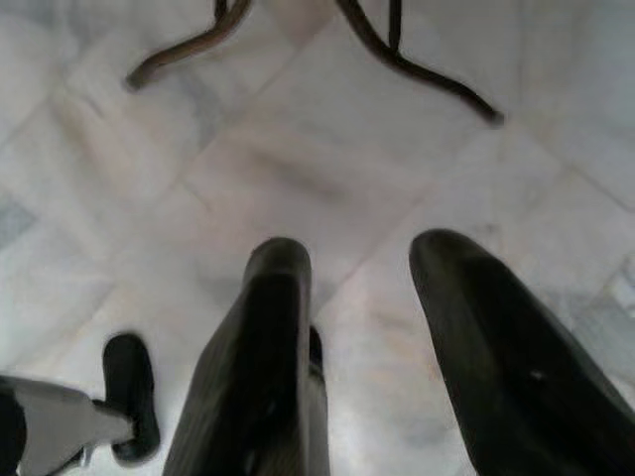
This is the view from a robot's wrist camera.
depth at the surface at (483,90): 26in
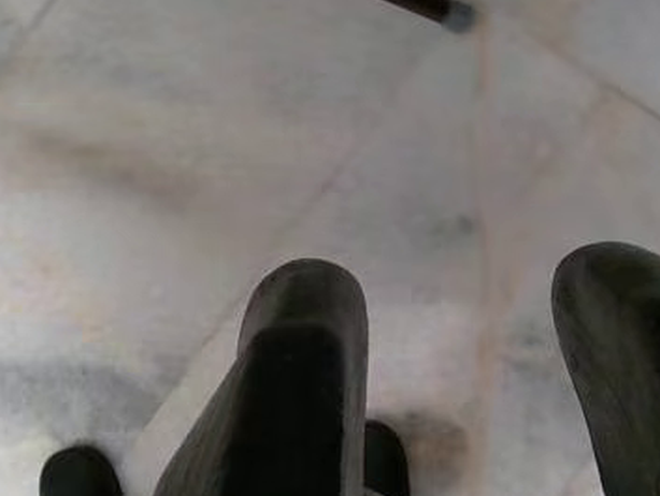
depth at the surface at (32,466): 27in
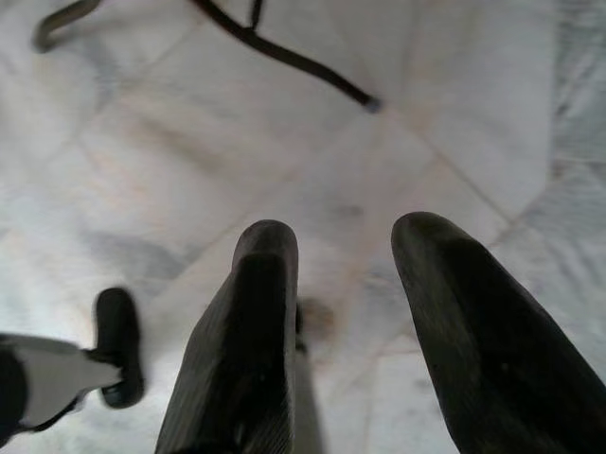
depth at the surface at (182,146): 26in
